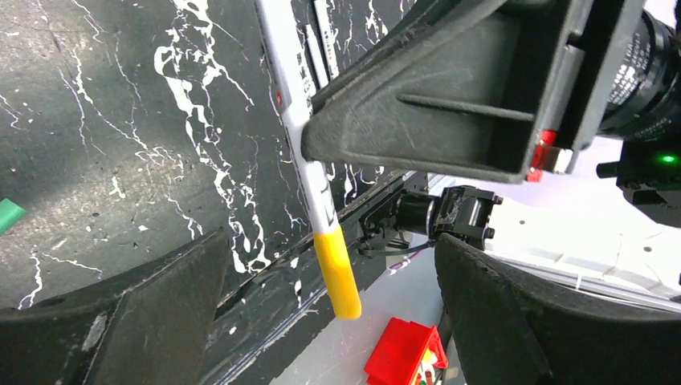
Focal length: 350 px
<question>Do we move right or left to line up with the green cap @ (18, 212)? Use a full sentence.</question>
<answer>Measured against the claw, the green cap @ (18, 212) lies left.</answer>
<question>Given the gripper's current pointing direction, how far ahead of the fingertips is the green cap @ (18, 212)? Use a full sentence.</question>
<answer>The approach depth from the fingertips to the green cap @ (18, 212) is about 1.3in.</answer>
